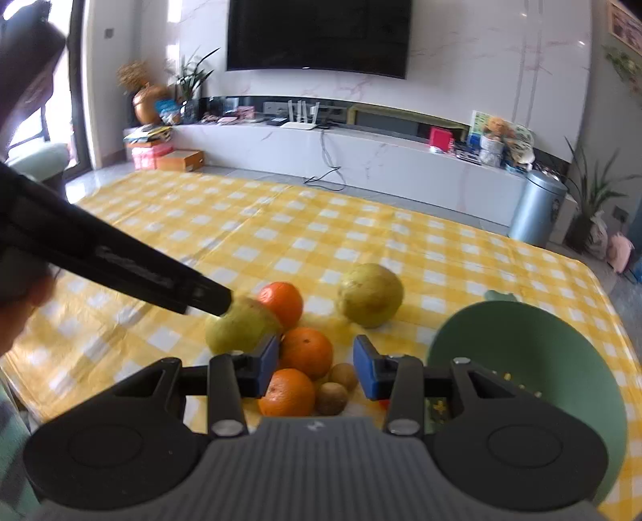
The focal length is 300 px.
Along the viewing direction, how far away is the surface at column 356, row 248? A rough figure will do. 17 inches
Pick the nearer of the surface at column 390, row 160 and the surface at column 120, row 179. the surface at column 120, row 179
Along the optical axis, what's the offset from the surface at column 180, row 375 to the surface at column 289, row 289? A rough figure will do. 8 inches
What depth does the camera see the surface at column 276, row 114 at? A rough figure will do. 73 inches
